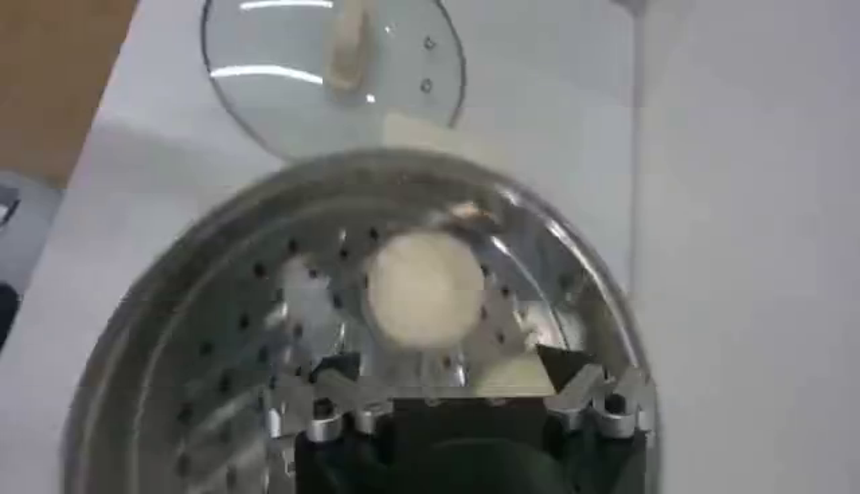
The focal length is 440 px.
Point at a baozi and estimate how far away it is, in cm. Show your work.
Pixel: (423, 285)
Edges: (426, 230), (426, 348)
Size in the image = 348 - 230 = 118 px
Real size ≈ 7.3 cm
Distance from the camera = focal length · real size / size in the image = 440 · 7.3 / 118 = 27.2 cm
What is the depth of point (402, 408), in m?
0.131
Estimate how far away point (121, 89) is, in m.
0.411
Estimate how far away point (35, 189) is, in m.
0.805
